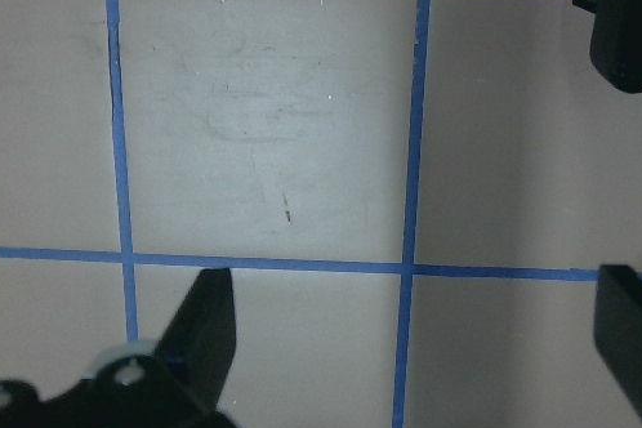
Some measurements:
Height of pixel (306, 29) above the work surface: 0 mm
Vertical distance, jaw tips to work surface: 325 mm
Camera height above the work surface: 470 mm
